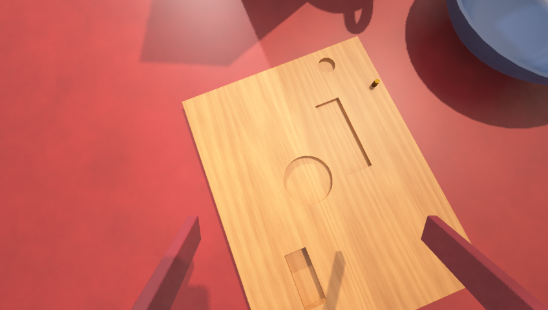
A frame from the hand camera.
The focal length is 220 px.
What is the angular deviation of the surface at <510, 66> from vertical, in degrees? 21 deg
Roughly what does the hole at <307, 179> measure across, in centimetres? 4 centimeters
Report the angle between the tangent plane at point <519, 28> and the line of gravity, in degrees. 90 deg
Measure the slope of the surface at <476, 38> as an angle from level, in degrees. 70 deg
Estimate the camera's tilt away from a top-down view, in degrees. 11 deg
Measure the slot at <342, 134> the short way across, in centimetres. 2 centimeters
